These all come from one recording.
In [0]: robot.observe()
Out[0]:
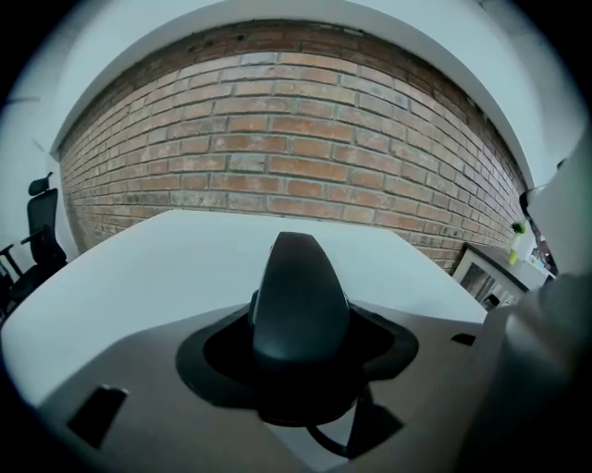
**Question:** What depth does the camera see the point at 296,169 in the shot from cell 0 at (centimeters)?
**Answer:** 36 cm

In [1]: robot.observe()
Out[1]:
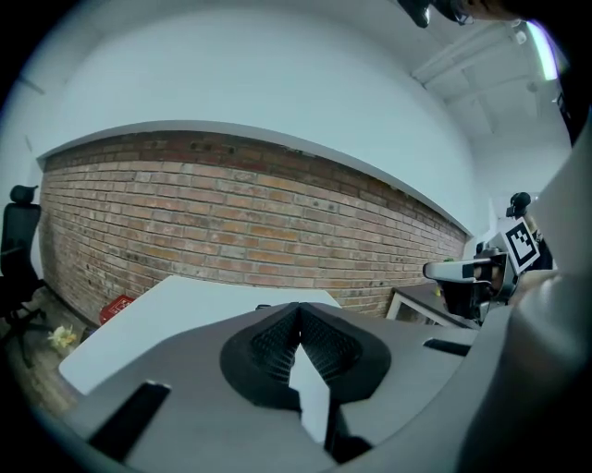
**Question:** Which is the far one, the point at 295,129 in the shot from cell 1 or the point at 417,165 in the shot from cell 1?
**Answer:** The point at 417,165 in the shot from cell 1

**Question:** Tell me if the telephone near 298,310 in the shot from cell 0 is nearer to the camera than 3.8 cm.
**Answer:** No

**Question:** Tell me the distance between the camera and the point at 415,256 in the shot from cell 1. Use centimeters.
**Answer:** 90 cm

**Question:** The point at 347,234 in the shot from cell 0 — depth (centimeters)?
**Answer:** 35 cm

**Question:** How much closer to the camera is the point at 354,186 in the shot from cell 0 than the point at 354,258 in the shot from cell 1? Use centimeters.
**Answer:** 36 cm

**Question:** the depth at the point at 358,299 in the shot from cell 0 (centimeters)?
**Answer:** 16 cm

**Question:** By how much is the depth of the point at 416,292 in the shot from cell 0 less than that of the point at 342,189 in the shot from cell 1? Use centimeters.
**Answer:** 51 cm

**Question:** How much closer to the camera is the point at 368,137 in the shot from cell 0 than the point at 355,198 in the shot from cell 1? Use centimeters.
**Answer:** 38 cm

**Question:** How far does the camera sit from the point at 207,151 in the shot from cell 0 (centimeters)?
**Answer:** 33 cm

